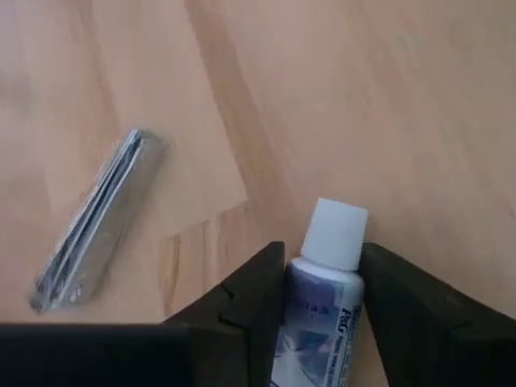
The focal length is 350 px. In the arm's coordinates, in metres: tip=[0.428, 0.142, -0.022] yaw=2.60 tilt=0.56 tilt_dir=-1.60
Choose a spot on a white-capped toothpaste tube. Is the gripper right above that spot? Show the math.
White-capped toothpaste tube: at (318, 285)
Spot straight below the gripper: (332, 254)
Error right in the picture: about 0.001 m
Error up in the picture: about -0.006 m
Picture right, in the arm's axes = (cos(yaw), sin(yaw)) = (cos(2.60), sin(2.60)) = (-0.857, 0.516)
Picture up, in the arm's axes = (-sin(yaw), cos(yaw)) = (-0.516, -0.857)
Move = error right * picture right + error up * picture up = 0.001 * (-0.857, 0.516) + (-0.006) * (-0.516, -0.857) = (0.002, 0.006) m
Goal = tip + move = (0.428, 0.142) + (0.002, 0.006) = (0.430, 0.148) m
Distance to move = sqrt(0.002^2 + 0.006^2) = 0.006 m
Lined up (within 0.02 m)? 0.006 < 0.02, so yes
